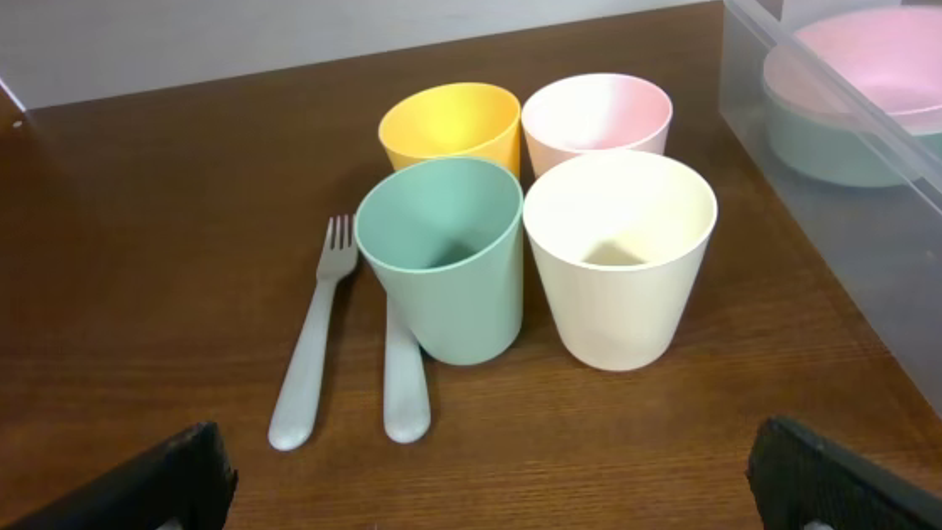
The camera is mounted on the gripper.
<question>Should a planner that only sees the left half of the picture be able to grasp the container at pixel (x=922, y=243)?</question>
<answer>no</answer>
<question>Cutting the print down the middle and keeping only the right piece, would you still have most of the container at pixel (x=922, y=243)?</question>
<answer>yes</answer>
